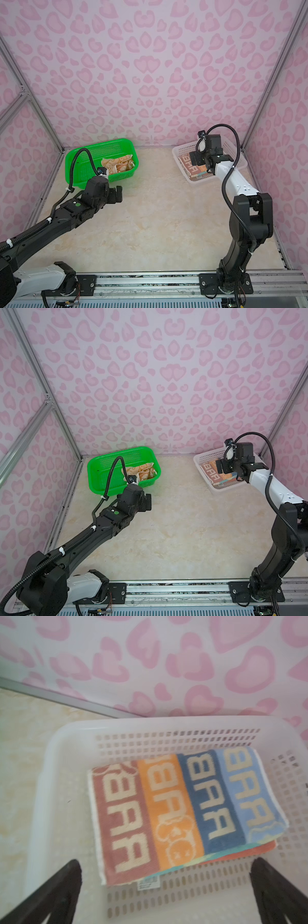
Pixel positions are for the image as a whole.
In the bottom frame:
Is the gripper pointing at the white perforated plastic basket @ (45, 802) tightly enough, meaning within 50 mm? No
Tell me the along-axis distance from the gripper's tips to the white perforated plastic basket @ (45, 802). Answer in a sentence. It's 79 mm.
